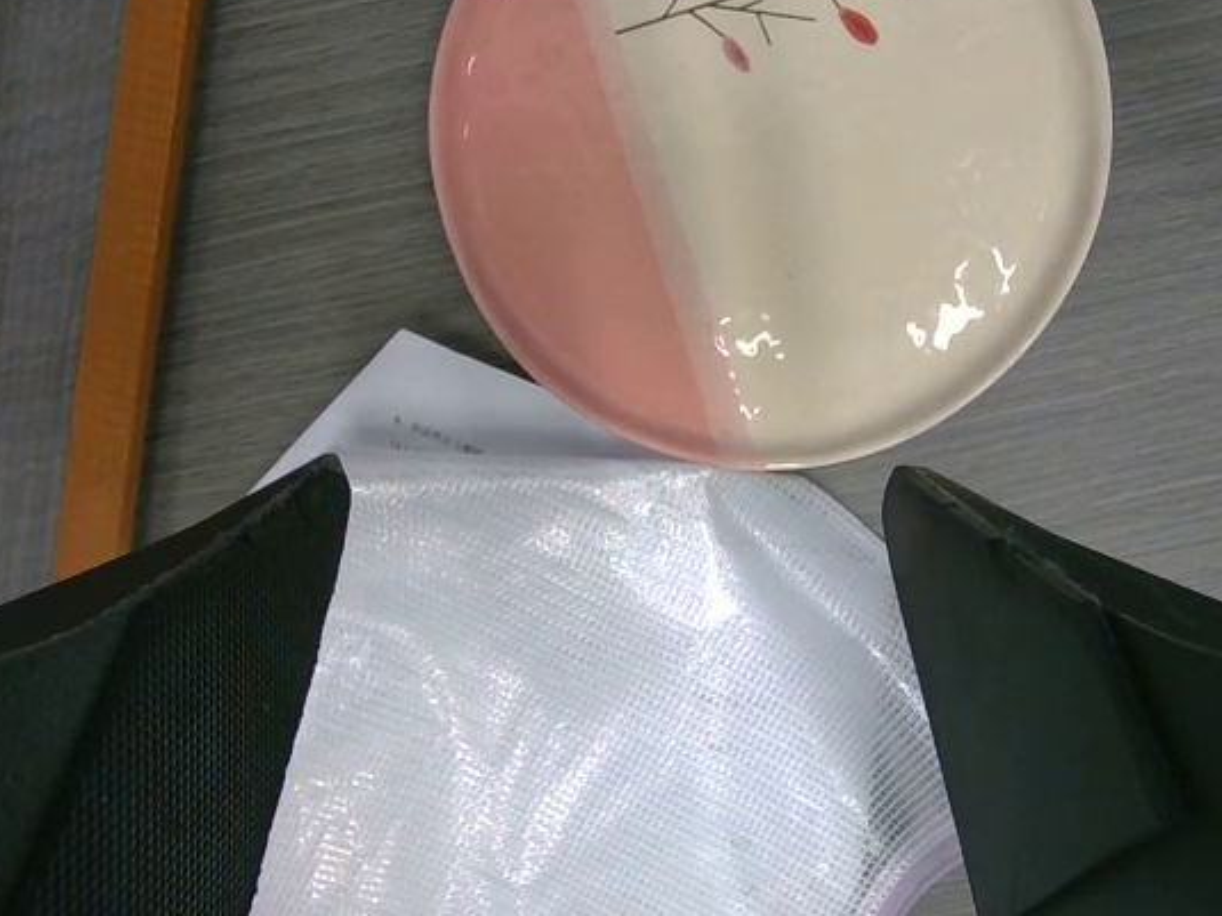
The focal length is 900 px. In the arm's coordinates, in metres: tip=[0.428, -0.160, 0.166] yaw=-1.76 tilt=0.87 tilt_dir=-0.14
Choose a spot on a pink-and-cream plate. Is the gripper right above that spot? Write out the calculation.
Pink-and-cream plate: at (770, 115)
Where the gripper would land: (653, 423)
Gap right in the image ~ 0.038 m
Gap up in the image ~ 0.099 m
Image right, in the arm's axes = (cos(yaw), sin(yaw)) = (cos(-1.76), sin(-1.76)) = (-0.188, -0.982)
Image up, in the arm's axes = (-sin(yaw), cos(yaw)) = (0.982, -0.188)
Move = gap right * image right + gap up * image up = 0.038 * (-0.188, -0.982) + 0.099 * (0.982, -0.188) = (0.090, -0.056) m
Target = tip + move = (0.428, -0.160) + (0.090, -0.056) = (0.518, -0.216) m
Distance to move = sqrt(0.090**2 + (-0.056)**2) = 0.106 m
Lined up (within 0.02 m)? 0.106 >= 0.02, so no
